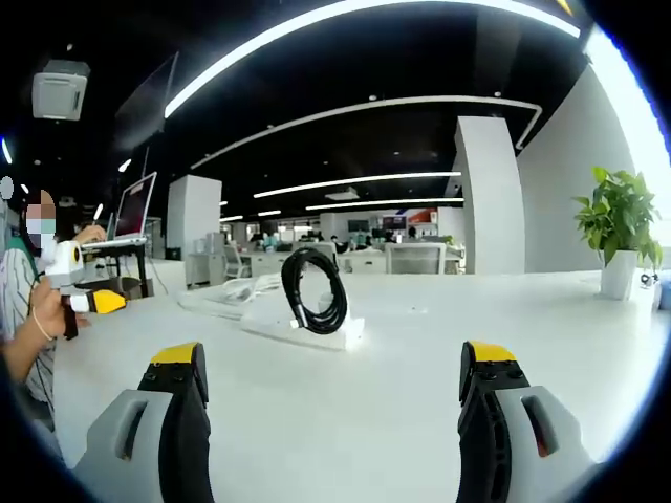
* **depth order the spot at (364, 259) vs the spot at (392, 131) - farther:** the spot at (392, 131)
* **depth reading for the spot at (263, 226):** 5.10 m
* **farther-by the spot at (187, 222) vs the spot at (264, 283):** 3.36 m
